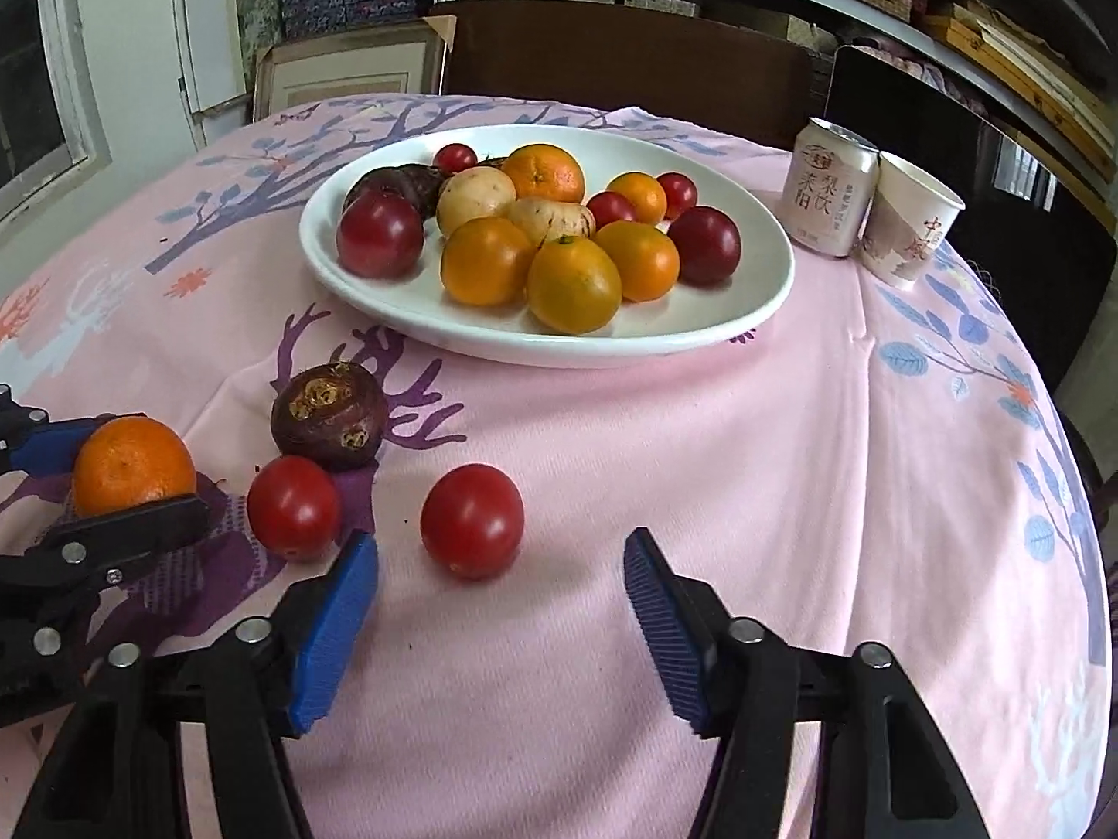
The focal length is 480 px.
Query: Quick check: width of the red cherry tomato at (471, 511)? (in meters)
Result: Around 0.028 m, I'd say.
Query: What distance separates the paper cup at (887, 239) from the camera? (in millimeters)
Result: About 227 mm.
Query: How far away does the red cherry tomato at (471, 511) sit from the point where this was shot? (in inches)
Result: Somewhere near 4.8 in.
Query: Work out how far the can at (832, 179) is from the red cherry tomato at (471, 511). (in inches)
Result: Best guess: 11.8 in.
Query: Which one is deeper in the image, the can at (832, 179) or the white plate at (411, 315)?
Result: Probably the can.
